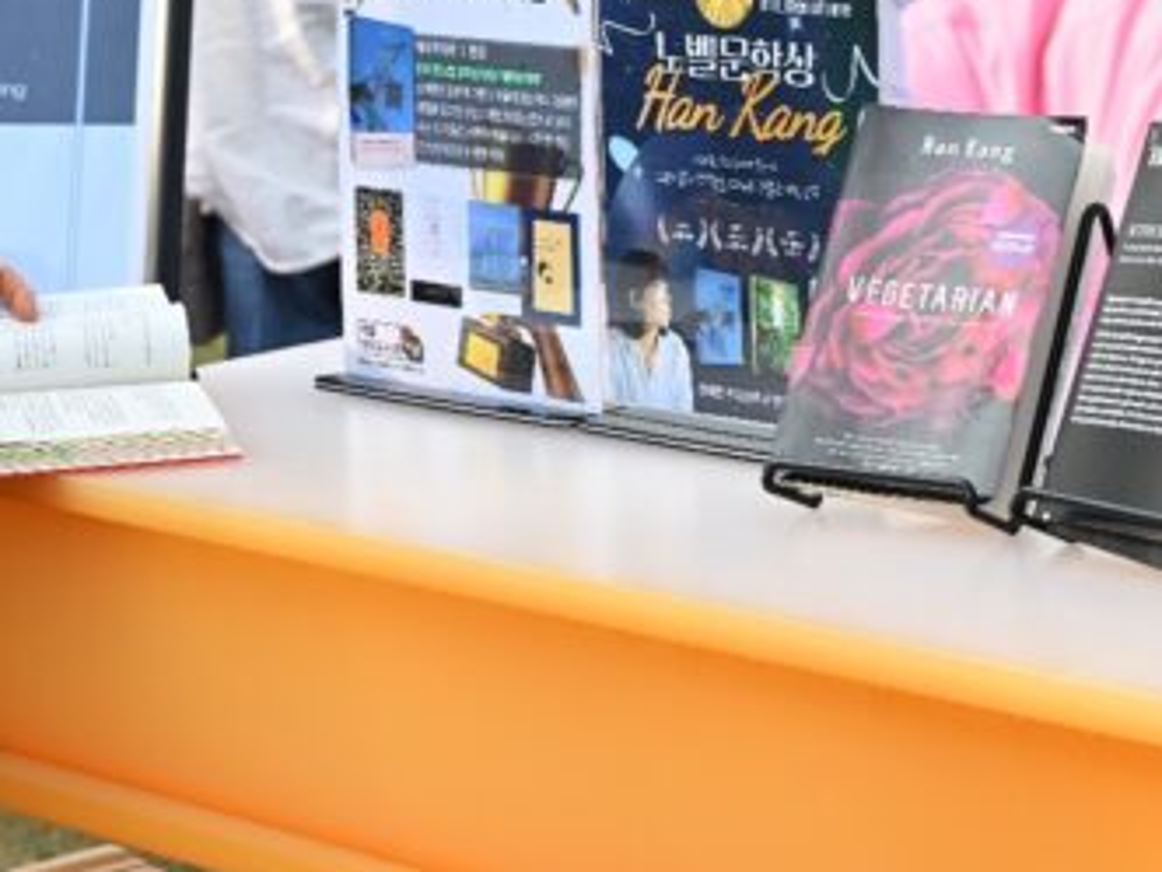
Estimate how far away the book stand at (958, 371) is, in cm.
234.4
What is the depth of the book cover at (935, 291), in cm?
238.5
